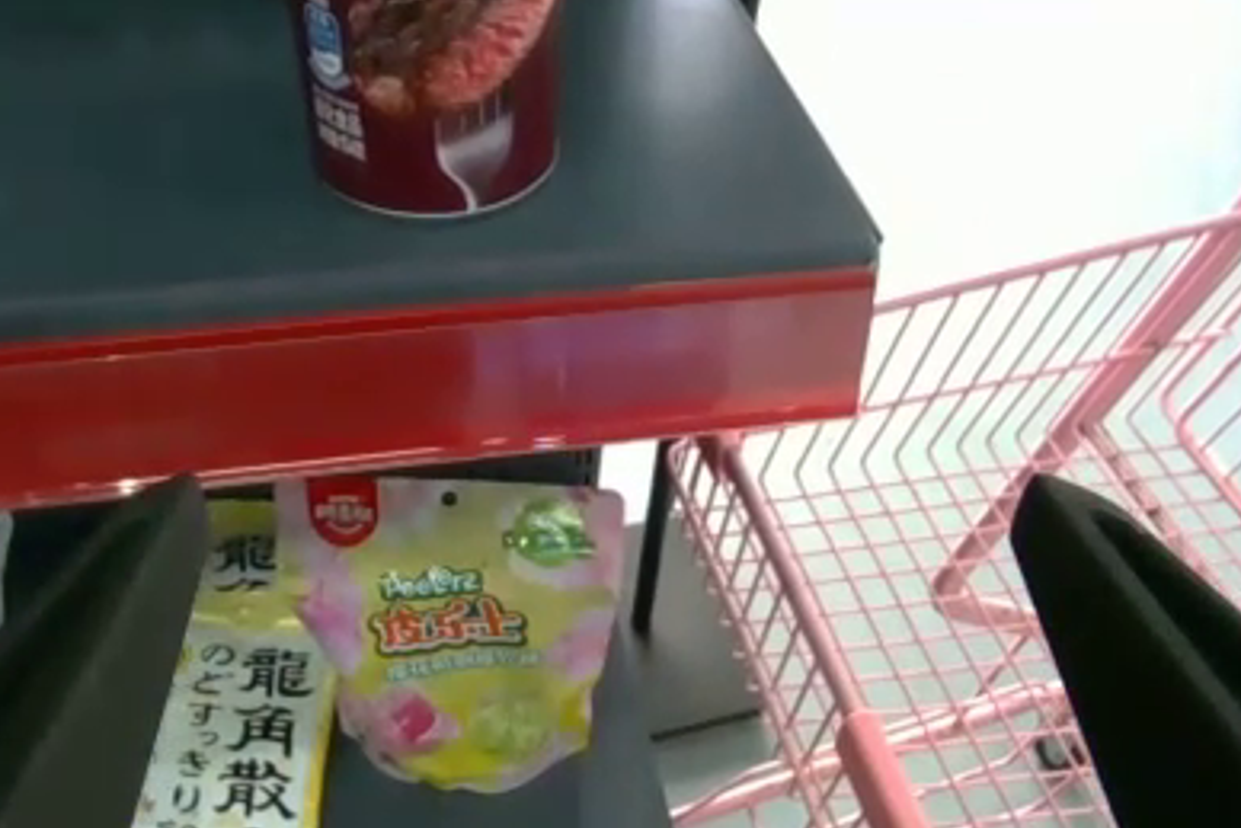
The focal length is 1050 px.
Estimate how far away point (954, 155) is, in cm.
185.5
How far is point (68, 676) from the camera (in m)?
0.089
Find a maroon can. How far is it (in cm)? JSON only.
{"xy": [423, 39], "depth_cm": 24.1}
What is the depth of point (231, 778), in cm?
63.4
